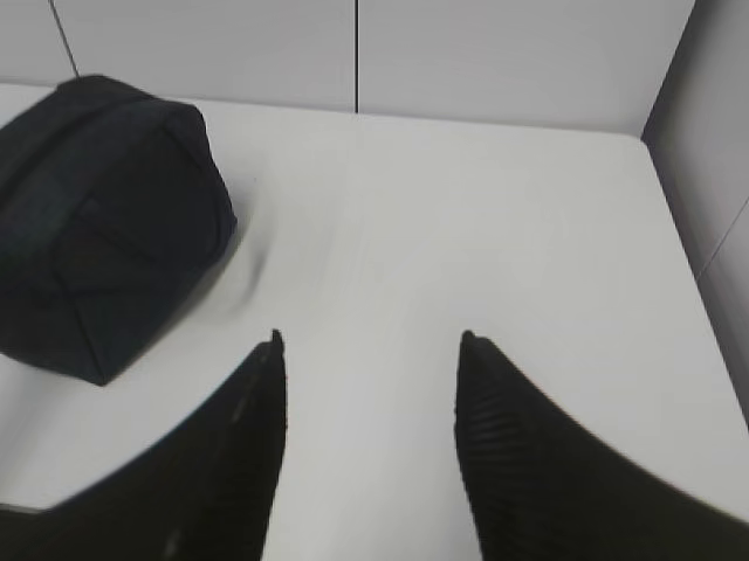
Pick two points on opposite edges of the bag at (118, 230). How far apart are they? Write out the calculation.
True span ≈ 25.1 cm
Edge pixels: (118, 82), (118, 373)
Span in pixels = 373 − 82 = 291 px
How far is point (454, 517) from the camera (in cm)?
43.4
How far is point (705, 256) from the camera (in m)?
0.658
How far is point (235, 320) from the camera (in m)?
0.555
